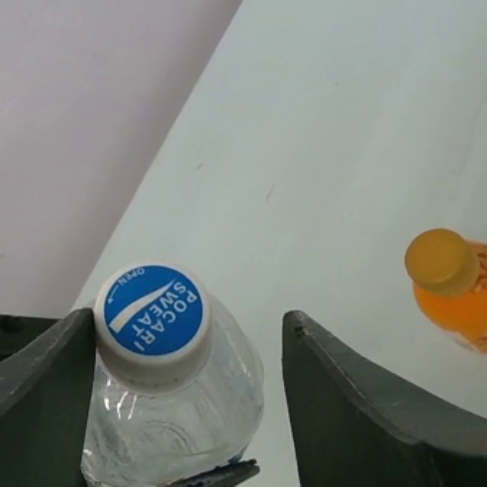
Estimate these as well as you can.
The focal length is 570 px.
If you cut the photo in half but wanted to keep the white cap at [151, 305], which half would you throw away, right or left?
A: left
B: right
B
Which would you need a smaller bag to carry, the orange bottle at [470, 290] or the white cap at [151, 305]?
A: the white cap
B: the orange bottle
A
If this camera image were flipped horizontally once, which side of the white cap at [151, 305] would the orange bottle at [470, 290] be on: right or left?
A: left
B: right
A
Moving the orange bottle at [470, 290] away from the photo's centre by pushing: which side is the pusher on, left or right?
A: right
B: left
B
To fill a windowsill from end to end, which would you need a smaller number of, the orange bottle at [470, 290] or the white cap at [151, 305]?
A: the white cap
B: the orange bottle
B
